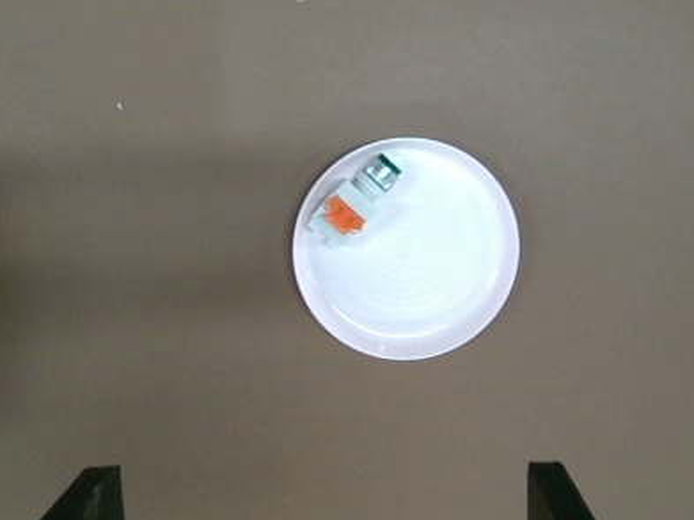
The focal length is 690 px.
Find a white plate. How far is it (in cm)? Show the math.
Position in the image: (416, 284)
Endpoints: (293, 249), (519, 249)
Apparent span = 519 - 293 = 226 px
True span ≈ 18.7 cm
Depth = focal length × true span / apparent span = 690 × 18.7 / 226 = 57.1 cm
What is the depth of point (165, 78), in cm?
54.9
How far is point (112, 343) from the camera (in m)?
0.58
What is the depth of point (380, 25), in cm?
55.0
